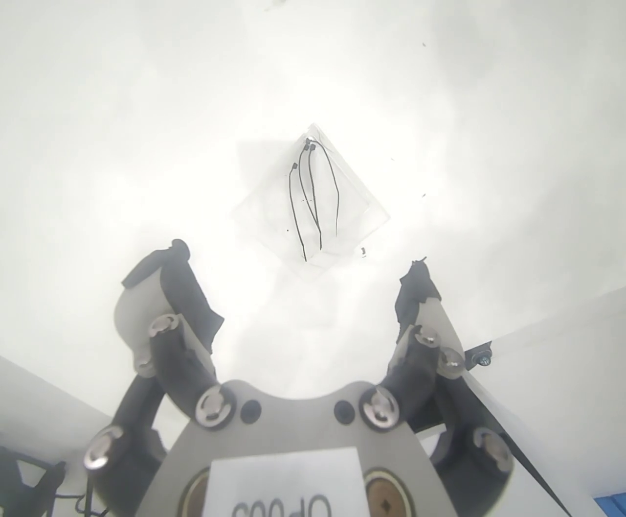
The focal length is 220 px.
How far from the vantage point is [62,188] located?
210mm

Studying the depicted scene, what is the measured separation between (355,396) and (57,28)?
302mm

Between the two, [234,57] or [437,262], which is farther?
[437,262]

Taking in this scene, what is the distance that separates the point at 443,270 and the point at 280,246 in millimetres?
183

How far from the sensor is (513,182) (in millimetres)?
205

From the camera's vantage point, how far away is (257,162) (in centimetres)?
19.8

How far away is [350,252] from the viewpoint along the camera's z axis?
23.5 centimetres

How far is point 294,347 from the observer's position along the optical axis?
0.29 meters

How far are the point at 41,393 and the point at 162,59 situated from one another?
7.149ft

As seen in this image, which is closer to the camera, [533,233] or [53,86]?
[53,86]

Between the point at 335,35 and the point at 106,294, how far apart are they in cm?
34.5

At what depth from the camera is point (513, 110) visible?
18.2cm

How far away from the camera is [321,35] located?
16.2cm

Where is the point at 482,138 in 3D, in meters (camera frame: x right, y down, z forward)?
(0.158, -0.103, 0.190)

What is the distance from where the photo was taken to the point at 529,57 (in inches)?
6.58

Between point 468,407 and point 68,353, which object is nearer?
point 468,407

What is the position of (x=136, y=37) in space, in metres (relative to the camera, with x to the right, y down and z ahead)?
(-0.123, -0.164, 0.163)
